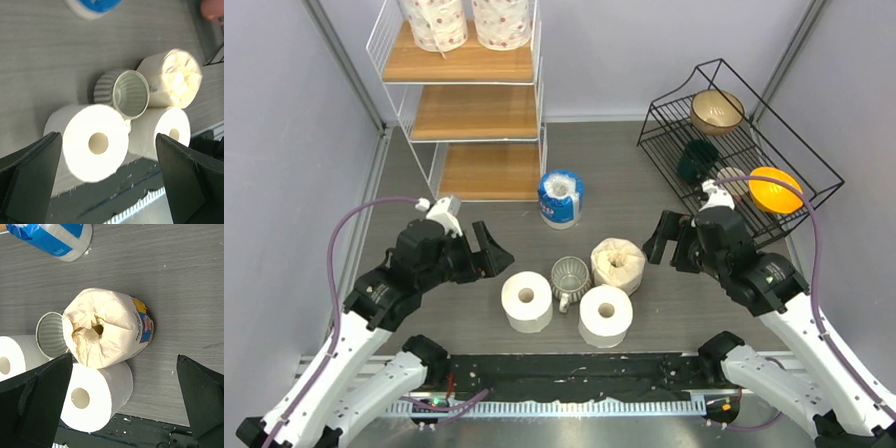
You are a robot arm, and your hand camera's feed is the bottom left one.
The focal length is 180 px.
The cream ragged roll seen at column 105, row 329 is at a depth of 0.246 meters.
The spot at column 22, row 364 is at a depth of 0.339 meters.
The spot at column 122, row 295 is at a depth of 0.264 meters.
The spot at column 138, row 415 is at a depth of 0.357 meters.
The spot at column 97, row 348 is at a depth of 0.254 meters.
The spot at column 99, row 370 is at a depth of 0.276 meters.
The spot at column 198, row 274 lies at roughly 0.296 meters from the camera.
